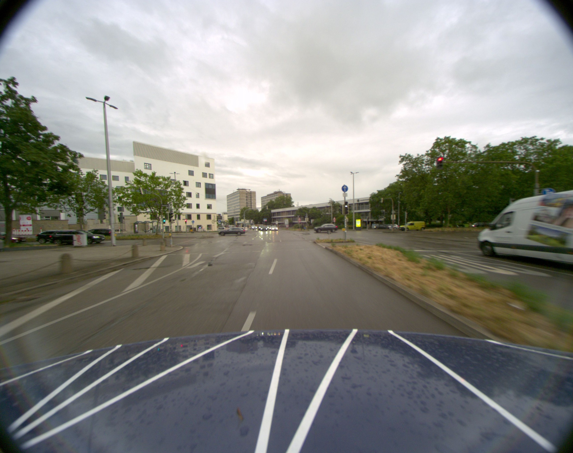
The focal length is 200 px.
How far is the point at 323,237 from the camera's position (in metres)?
28.7

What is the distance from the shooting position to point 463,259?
9.49 meters

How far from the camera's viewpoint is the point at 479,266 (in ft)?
25.9

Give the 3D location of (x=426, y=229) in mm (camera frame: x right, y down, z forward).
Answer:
(27860, 100, 40339)

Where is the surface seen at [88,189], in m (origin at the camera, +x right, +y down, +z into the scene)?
(-27.67, -5.41, 27.94)

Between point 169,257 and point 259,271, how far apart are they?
770 centimetres

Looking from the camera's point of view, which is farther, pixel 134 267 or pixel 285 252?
pixel 285 252

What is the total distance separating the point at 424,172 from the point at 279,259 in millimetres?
34717

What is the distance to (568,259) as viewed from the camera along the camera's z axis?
6263 millimetres

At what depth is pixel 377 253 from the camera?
10.4 meters

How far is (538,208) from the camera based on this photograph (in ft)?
24.0

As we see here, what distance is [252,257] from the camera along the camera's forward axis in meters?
11.0

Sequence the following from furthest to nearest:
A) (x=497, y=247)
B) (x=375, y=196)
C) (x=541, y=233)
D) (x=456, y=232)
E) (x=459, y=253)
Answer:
(x=375, y=196), (x=456, y=232), (x=459, y=253), (x=497, y=247), (x=541, y=233)

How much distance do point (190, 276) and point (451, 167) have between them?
34.6 m

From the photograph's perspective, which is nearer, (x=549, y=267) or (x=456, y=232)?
(x=549, y=267)

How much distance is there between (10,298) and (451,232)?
42.7 m

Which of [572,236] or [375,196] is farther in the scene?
[375,196]

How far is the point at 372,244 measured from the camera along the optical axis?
17363 mm

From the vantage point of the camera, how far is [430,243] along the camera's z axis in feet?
58.7

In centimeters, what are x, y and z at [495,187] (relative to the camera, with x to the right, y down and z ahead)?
(2904, -574, 2811)

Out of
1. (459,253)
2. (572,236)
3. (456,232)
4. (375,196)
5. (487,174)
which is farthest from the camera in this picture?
(375,196)

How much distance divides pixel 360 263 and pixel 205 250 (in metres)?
12.2

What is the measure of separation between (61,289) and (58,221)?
2142 inches
